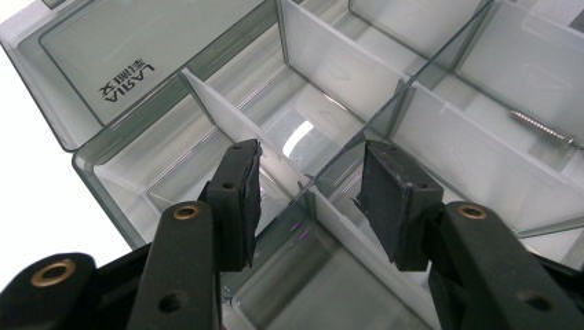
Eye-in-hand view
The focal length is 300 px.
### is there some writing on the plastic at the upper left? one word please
yes

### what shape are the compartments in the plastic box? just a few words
rectangular, with open tops

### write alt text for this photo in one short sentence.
a black robot gripper reaches over a clear grey plastic organizer box with dividers.

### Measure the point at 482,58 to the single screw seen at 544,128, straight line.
about 0.041 m

